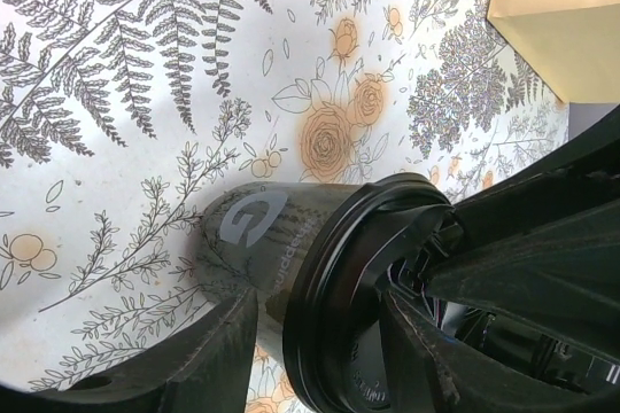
Looking at the image, is the paper bag located at [595, 29] situated on the gripper's left or right?
Right.
What's the z-distance of the paper bag located at [595, 29] from the camera (centimeters)? Say it as you would aloud.
Thirty-two centimetres.
